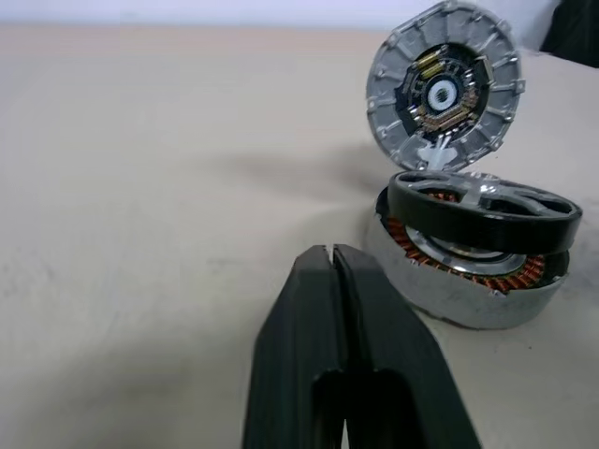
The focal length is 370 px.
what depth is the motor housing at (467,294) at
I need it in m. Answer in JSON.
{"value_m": 0.159}
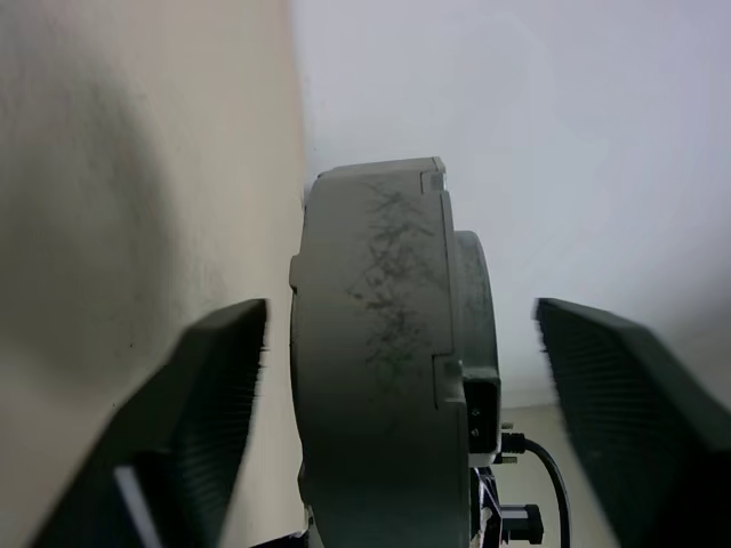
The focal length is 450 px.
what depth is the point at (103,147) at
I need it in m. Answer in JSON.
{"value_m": 0.150}
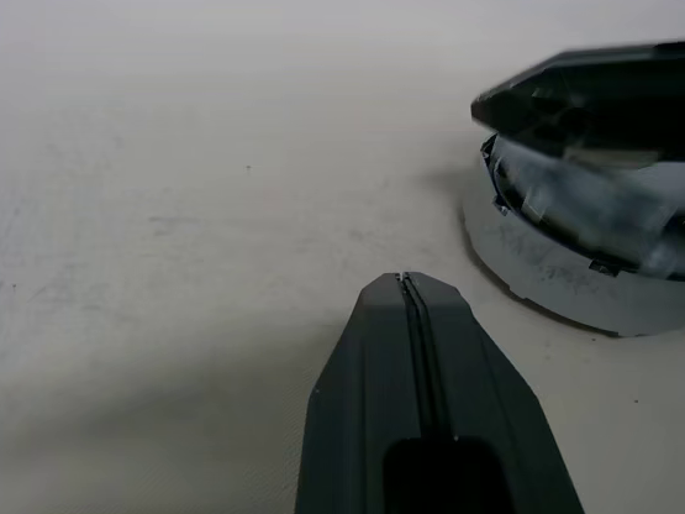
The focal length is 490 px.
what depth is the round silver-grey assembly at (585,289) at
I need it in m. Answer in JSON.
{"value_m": 0.148}
